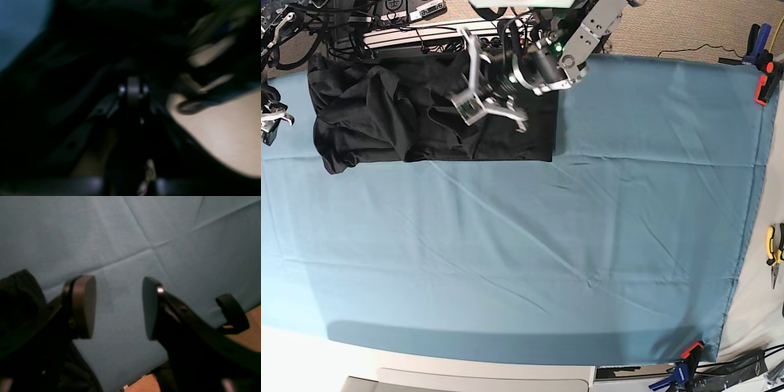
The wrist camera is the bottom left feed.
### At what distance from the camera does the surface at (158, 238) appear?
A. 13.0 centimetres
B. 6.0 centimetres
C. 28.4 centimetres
C

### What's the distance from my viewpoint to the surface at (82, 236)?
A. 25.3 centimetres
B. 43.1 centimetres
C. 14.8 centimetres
A

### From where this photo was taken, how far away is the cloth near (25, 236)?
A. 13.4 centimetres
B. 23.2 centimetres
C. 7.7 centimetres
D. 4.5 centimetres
B

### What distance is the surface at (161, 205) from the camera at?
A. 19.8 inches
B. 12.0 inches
B

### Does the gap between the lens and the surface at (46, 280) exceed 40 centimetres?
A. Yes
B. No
B

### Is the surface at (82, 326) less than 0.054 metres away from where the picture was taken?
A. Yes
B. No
B

